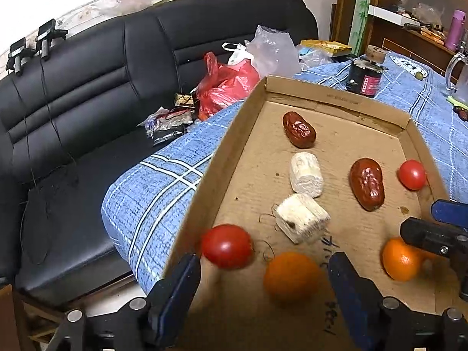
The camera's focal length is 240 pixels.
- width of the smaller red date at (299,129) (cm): 2.6
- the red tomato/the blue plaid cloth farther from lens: blue plaid cloth
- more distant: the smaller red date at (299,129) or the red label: red label
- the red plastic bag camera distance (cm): 69.8
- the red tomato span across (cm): 3.2
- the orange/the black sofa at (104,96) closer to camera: orange
